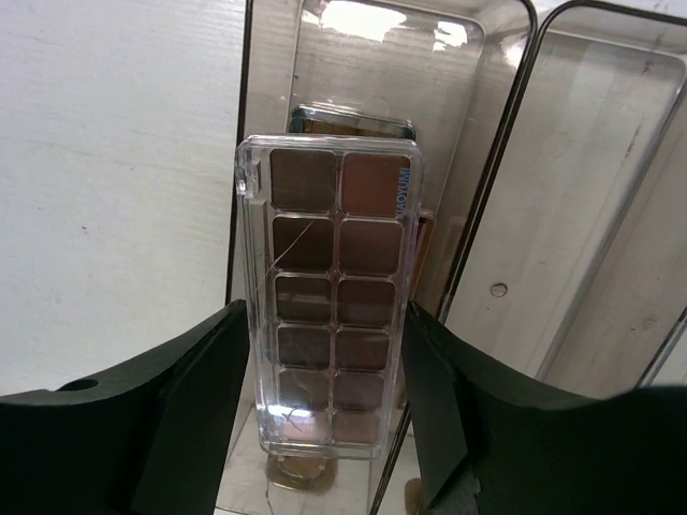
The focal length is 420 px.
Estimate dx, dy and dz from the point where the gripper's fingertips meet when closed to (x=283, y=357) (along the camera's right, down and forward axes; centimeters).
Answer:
(-1.5, 1.7, 0.1)

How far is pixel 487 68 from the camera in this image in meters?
0.166

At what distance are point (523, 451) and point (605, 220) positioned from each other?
171 millimetres

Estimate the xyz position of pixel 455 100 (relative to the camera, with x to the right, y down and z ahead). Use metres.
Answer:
(0.046, -0.068, 0.173)

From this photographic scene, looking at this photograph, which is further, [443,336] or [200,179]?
[200,179]

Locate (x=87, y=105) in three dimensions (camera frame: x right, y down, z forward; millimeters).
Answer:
(-116, -72, 189)

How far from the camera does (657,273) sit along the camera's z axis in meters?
0.196

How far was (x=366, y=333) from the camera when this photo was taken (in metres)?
0.145

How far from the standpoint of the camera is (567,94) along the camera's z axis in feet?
0.551

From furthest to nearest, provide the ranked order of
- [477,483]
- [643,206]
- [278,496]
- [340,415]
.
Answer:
[278,496], [643,206], [340,415], [477,483]

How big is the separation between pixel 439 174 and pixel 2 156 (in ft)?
0.691

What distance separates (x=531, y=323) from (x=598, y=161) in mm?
84

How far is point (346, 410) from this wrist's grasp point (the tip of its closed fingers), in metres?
0.041

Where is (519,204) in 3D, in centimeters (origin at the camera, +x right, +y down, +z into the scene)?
(7.9, -2.7, 18.8)

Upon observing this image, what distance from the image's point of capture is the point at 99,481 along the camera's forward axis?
0.061m

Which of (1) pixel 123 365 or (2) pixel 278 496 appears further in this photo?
(2) pixel 278 496

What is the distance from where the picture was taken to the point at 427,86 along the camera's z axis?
0.171 meters

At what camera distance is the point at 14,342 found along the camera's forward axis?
256 mm

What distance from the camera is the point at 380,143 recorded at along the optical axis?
12.0 cm

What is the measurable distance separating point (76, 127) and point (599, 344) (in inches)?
10.97

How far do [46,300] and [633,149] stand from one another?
0.308 metres

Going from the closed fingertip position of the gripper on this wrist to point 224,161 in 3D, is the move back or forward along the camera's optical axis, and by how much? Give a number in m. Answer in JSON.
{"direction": "forward", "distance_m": 0.044}

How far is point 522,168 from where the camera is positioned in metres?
0.182

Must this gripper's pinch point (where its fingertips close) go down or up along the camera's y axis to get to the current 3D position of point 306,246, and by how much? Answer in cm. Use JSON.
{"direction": "up", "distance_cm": 2.2}

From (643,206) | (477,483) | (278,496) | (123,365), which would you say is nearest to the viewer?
(477,483)

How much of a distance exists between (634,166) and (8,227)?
306 millimetres
